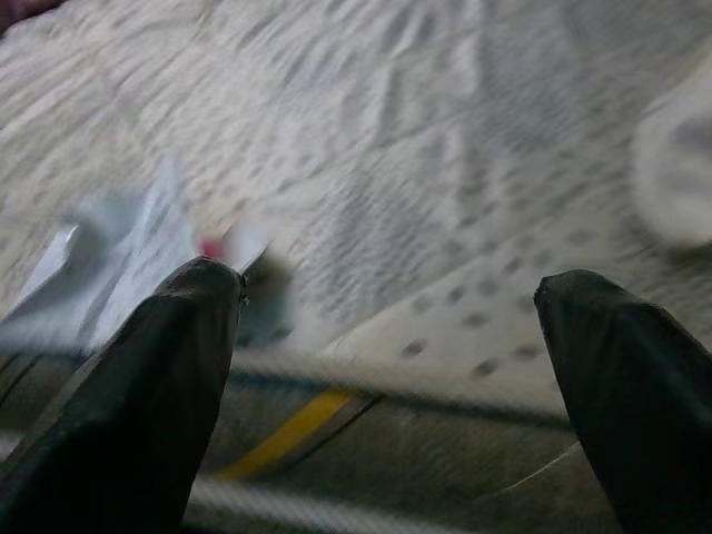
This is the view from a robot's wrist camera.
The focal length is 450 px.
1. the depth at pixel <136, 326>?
Estimated at 6.7 centimetres.
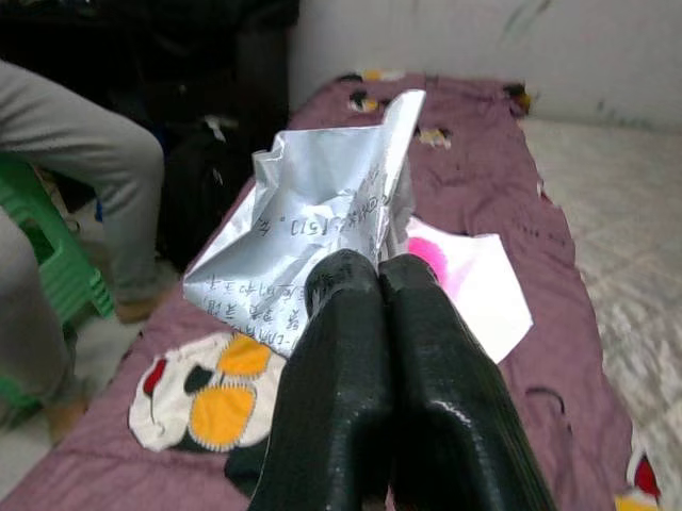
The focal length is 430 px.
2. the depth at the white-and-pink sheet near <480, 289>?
Estimated at 14.1 centimetres.
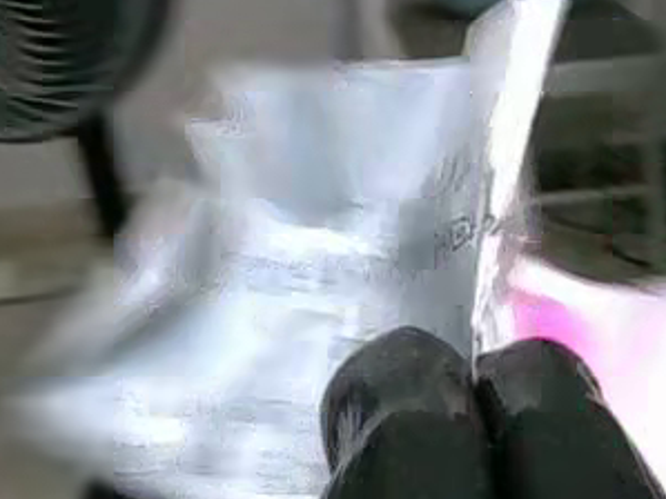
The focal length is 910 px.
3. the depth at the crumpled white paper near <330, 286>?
Estimated at 14.1 centimetres.
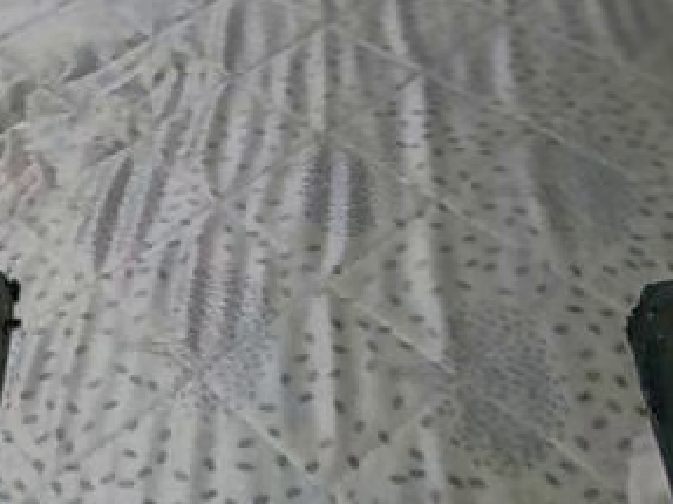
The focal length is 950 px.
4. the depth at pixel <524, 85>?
Estimated at 67.9 centimetres.
